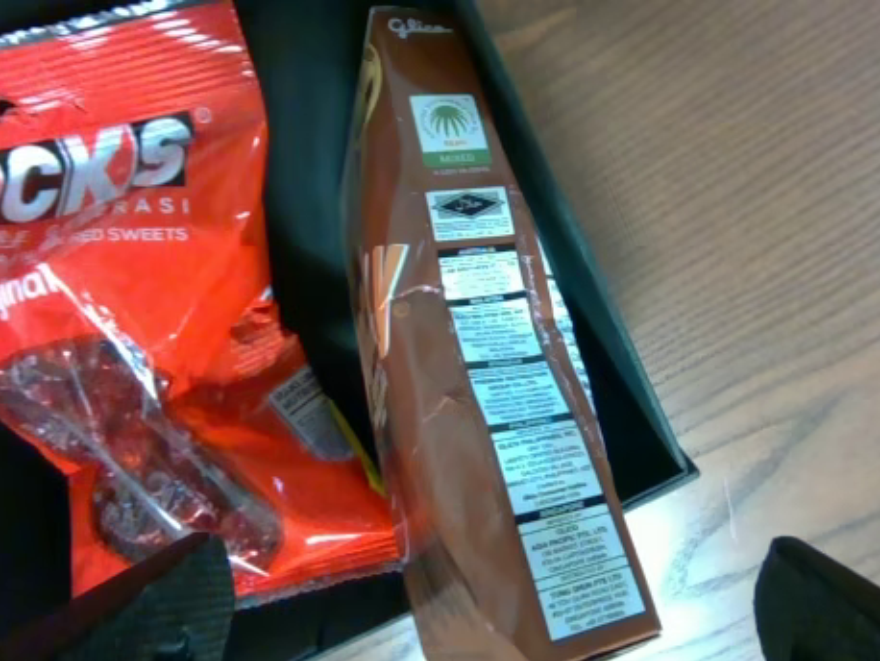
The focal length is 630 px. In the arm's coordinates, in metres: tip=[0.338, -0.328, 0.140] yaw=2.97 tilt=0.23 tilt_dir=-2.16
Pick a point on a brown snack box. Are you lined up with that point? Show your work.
Brown snack box: pixel (485, 387)
Going straight down, the gripper lands at: (473, 502)
Gap right in the image ≈ 0.003 m
Gap up in the image ≈ 0.018 m
Image right, in the arm's axes = (cos(yaw), sin(yaw)) = (cos(2.97), sin(2.97)) = (-0.985, 0.171)
Image up, in the arm's axes = (-sin(yaw), cos(yaw)) = (-0.171, -0.985)
Move = gap right × image right + gap up × image up = 0.003 × (-0.985, 0.171) + 0.018 × (-0.171, -0.985) = (-0.006, -0.017) m
Target = tip + move = (0.338, -0.328) + (-0.006, -0.017) = (0.332, -0.345) m
Distance to move = √((-0.006)² + (-0.017)²) = 0.018 m
Lined up (within 0.02 m)? 0.018 < 0.02, so yes
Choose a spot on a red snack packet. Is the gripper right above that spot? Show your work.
Red snack packet: pixel (64, 289)
Going straight down, the gripper lands at: (473, 502)
Gap right in the image ≈ -0.092 m
Gap up in the image ≈ 0.033 m
Image right, in the arm's axes = (cos(yaw), sin(yaw)) = (cos(2.97), sin(2.97)) = (-0.985, 0.171)
Image up, in the arm's axes = (-sin(yaw), cos(yaw)) = (-0.171, -0.985)
Move = gap right × image right + gap up × image up = -0.092 × (-0.985, 0.171) + 0.033 × (-0.171, -0.985) = (0.085, -0.048) m
Target = tip + move = (0.338, -0.328) + (0.085, -0.048) = (0.423, -0.376) m
Distance to move = √(0.085² + (-0.048)²) = 0.098 m
Lined up (within 0.02 m)? 0.098 ≥ 0.02, so no
